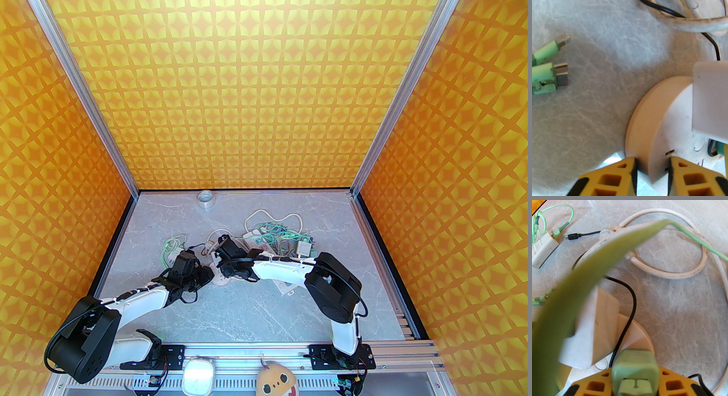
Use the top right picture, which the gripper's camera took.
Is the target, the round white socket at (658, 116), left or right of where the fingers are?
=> right
